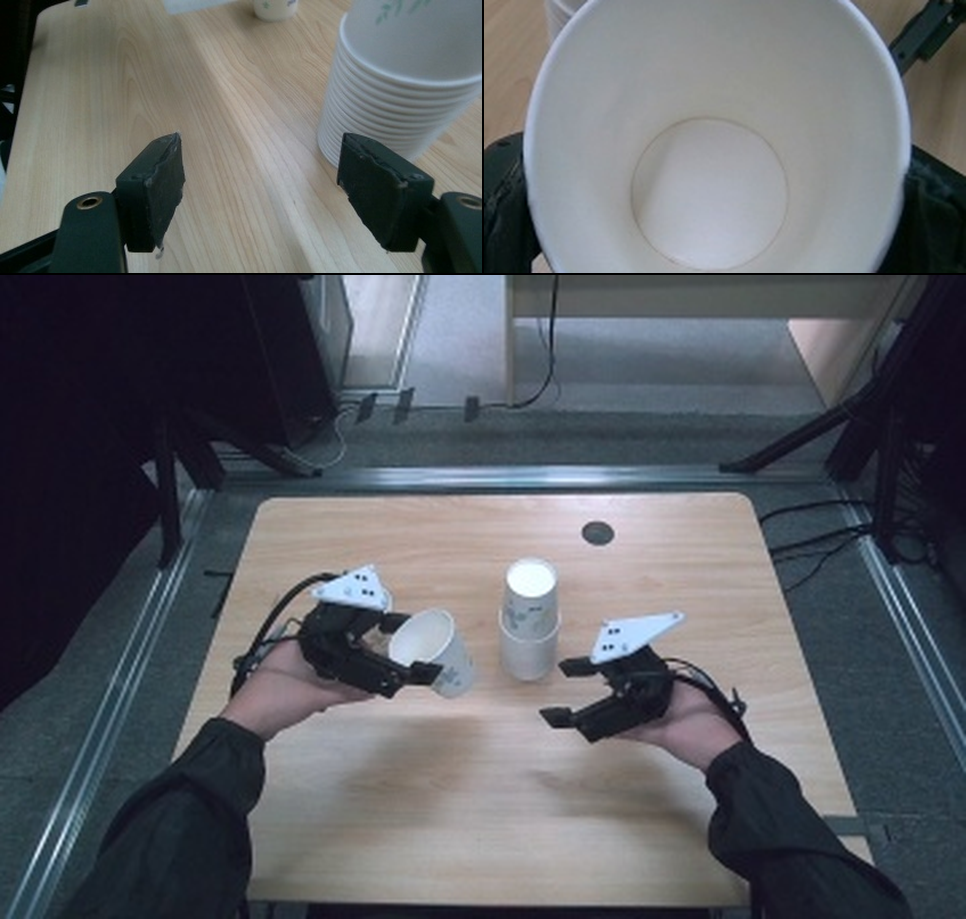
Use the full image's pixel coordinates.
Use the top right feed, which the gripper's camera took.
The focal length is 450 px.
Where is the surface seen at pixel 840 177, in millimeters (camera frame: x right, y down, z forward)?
(24, 9, 102)

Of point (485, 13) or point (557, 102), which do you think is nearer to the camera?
point (557, 102)

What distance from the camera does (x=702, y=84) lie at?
0.402 feet

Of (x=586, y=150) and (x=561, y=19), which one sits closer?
(x=586, y=150)

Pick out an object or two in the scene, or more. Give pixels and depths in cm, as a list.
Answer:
- cup (714, 112): 13.5 cm

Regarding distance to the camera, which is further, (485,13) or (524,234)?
(485,13)

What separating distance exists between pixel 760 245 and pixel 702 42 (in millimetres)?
56

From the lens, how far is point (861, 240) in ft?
0.29

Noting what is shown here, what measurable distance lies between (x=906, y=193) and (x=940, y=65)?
0.33 metres

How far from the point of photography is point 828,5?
92 mm

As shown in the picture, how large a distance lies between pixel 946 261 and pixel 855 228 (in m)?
0.02

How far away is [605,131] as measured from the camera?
0.355ft

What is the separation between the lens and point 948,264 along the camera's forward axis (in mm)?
78

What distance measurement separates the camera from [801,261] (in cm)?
9.9

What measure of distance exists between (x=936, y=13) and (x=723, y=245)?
14.8 centimetres

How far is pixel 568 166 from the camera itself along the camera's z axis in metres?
0.09

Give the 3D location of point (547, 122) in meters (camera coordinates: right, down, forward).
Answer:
(-0.036, -0.003, 0.086)

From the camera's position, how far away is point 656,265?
110 millimetres
